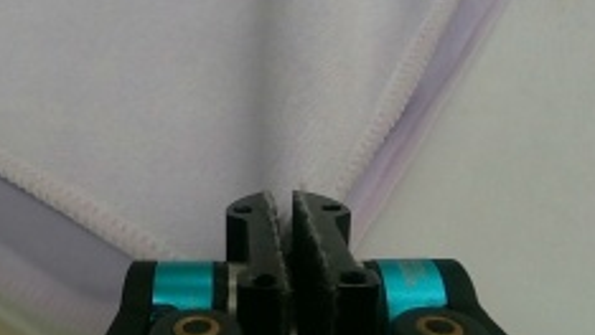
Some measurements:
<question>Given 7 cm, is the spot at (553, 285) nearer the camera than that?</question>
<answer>no</answer>
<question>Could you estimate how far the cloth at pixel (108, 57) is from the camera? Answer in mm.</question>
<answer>Around 186 mm.</answer>
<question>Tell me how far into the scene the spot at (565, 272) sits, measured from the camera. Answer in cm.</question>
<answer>Close to 15.3 cm.</answer>
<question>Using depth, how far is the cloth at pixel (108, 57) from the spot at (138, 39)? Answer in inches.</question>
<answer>0.5 in</answer>
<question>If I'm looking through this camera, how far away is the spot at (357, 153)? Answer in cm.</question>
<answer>Around 16.0 cm.</answer>
